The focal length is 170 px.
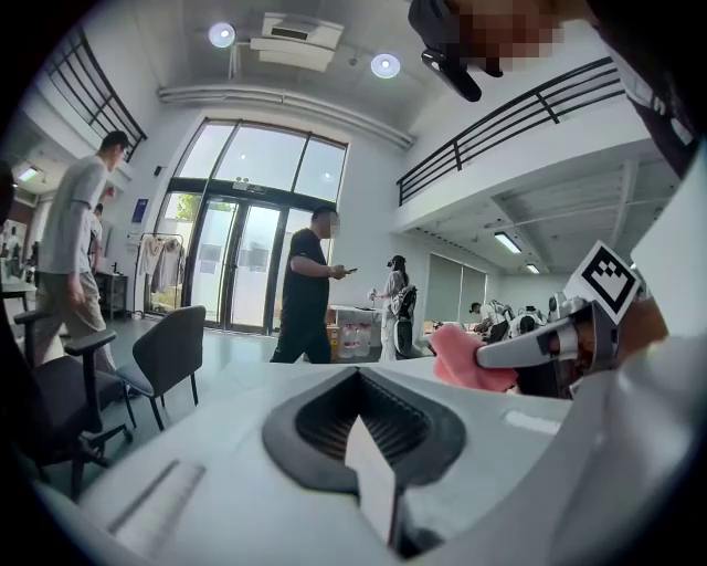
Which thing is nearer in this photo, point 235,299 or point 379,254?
point 235,299

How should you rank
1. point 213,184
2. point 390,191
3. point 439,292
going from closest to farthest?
point 213,184
point 390,191
point 439,292

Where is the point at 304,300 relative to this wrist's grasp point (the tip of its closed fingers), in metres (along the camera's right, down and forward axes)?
(-0.350, 0.047, 0.985)

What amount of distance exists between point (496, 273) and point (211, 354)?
7.617 meters

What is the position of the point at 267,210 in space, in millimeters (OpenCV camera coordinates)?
(-1602, -1373, 2722)

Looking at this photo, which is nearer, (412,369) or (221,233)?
(412,369)

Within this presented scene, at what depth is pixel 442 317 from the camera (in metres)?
3.975

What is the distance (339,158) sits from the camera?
3164 millimetres

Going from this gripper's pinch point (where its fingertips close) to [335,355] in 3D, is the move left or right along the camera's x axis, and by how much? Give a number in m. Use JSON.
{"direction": "left", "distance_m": 0.282}

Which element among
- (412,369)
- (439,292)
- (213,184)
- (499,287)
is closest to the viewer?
(412,369)

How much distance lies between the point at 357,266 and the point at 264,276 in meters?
1.671

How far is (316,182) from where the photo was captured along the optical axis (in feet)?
9.857

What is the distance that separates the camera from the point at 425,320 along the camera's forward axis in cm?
372.8

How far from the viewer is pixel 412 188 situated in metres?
3.023

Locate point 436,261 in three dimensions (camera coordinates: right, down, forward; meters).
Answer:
(2.006, -0.587, 3.856)

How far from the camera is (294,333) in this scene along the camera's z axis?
107.7 cm

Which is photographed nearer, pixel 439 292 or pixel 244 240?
pixel 244 240

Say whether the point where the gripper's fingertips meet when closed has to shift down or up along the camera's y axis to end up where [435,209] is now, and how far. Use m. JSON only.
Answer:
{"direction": "up", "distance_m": 1.183}

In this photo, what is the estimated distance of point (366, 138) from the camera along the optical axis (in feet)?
10.233

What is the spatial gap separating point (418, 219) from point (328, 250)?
1.680 meters

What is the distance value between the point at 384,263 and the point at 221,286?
3.022 meters

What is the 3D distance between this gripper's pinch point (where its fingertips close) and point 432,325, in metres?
4.255

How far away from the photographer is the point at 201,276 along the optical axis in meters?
2.285

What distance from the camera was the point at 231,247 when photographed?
2.483 metres

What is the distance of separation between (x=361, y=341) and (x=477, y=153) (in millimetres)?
3253

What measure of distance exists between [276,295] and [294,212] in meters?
1.562

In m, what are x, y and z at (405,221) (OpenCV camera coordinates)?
(0.914, -1.150, 2.842)
